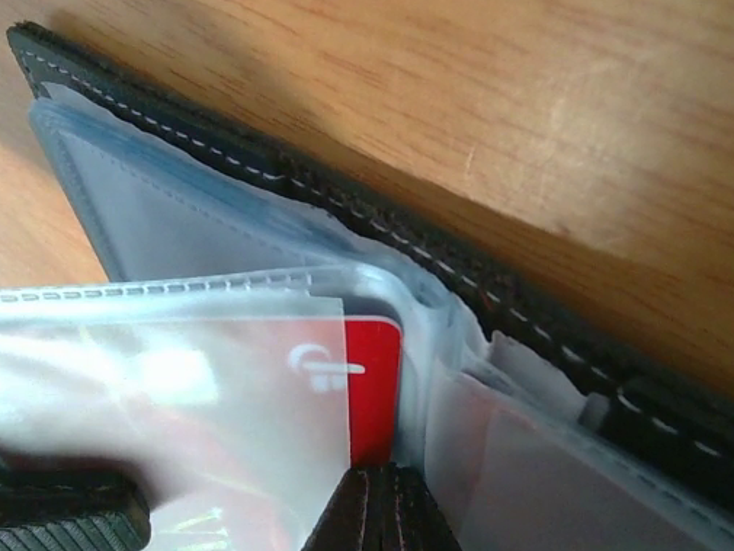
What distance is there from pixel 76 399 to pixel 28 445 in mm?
12

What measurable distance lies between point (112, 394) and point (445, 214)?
5.4 centimetres

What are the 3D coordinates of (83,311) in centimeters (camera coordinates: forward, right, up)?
(7.0, -3.5, -0.4)

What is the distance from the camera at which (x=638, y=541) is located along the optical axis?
50mm

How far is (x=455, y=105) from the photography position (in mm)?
49

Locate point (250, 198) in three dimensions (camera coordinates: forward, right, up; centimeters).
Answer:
(6.6, -1.3, 0.9)

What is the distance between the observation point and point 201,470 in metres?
0.094

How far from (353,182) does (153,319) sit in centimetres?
3.1

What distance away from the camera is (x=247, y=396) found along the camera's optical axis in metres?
0.078

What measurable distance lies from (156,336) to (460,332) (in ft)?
0.131

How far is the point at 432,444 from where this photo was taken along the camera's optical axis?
0.068m

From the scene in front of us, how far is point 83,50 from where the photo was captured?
0.271 feet

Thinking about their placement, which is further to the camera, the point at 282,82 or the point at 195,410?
the point at 195,410

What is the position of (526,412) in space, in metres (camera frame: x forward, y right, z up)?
(0.052, 0.015, -0.013)

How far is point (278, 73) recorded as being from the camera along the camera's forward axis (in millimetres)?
61

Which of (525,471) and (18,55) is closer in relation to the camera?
(525,471)

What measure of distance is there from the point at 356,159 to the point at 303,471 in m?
0.053

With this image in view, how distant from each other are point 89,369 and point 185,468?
2.7cm

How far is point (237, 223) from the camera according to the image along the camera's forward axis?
0.065 meters

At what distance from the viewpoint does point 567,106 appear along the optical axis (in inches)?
1.68

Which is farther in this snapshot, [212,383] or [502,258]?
[212,383]
